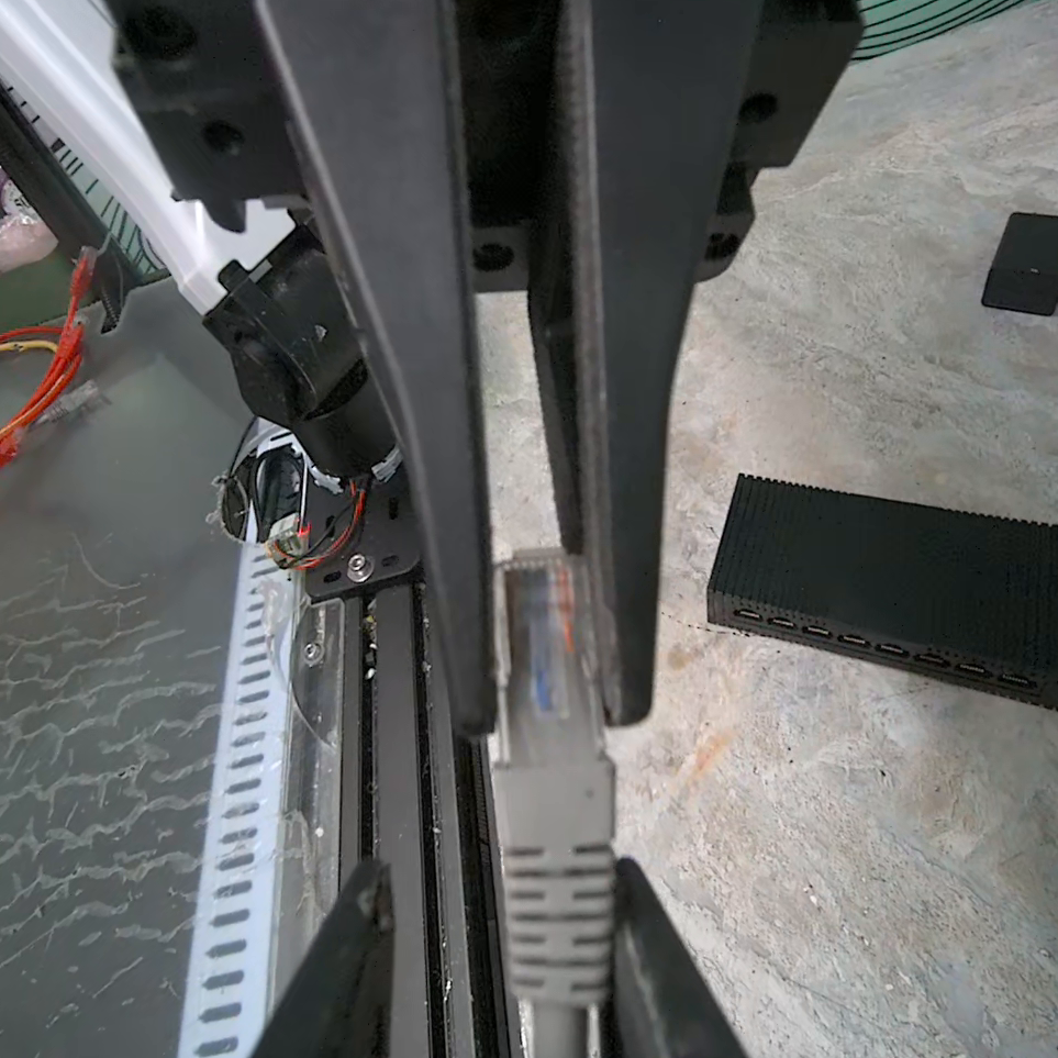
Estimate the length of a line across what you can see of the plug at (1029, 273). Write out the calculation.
Physical size ≈ 5.5 cm
Edge pixels: (1025, 312), (1036, 215)
Apparent size = √((1036 − 1025)² + (312 − 215)²) = 98 px
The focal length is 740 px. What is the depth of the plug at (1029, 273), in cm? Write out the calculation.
Depth = focal length × physical size ÷ apparent size = 740 × 5.5 ÷ 98 = 41.5 cm
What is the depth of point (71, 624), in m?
0.464
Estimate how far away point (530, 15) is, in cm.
8.7
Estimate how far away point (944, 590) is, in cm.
30.8
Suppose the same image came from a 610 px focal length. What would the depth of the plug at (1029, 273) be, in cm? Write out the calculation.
Depth = focal length × physical size ÷ apparent size = 610 × 5.5 ÷ 98 = 34.2 cm
